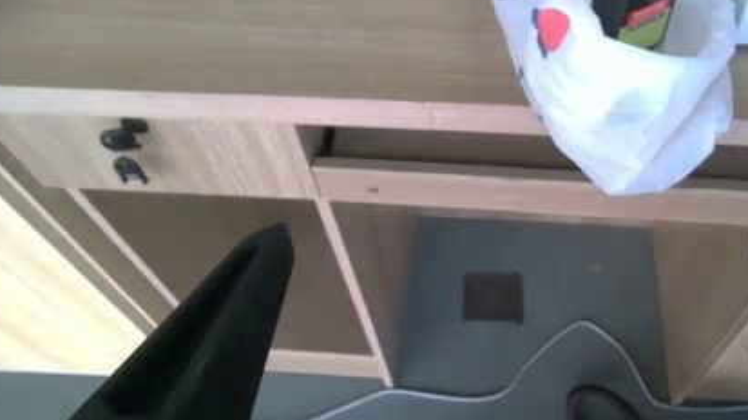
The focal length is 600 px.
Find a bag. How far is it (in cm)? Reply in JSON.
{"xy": [632, 105], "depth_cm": 35.7}
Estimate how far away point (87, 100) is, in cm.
47.3
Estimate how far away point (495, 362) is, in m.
1.085
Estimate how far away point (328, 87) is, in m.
0.464
